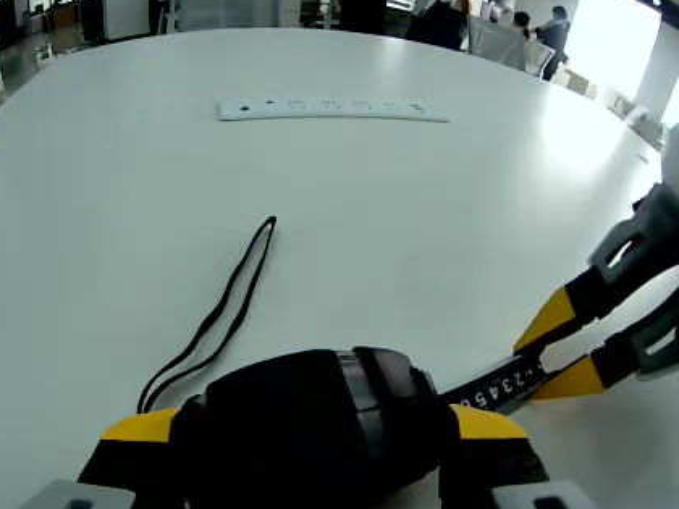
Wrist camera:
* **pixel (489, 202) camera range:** 274 millimetres
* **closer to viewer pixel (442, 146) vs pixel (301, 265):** pixel (301, 265)
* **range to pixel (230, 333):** 163 millimetres
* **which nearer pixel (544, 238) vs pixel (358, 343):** pixel (358, 343)
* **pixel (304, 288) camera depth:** 192 millimetres
